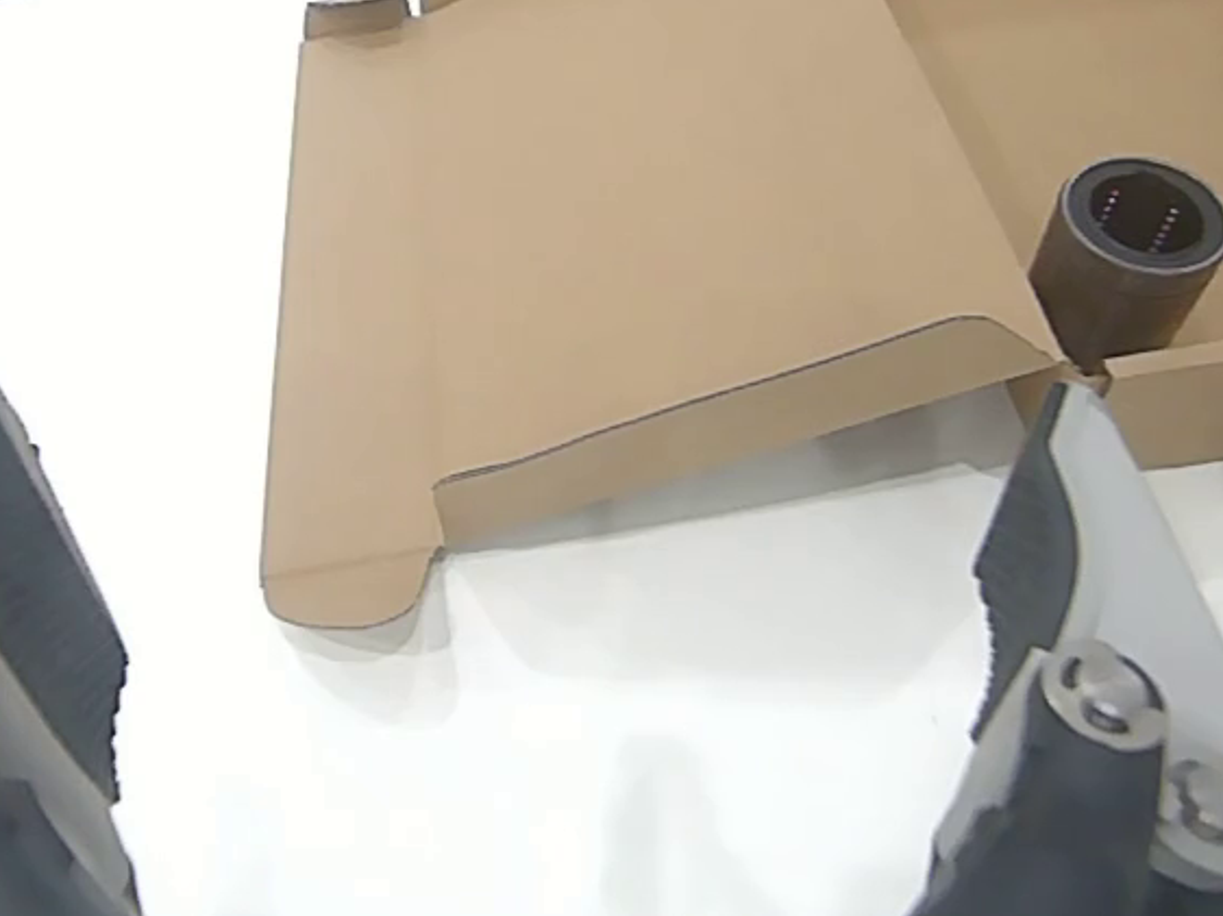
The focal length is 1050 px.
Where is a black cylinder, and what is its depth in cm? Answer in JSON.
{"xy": [1132, 242], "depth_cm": 34.0}
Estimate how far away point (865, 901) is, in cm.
28.3
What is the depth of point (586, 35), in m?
0.475
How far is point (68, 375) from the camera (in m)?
0.441
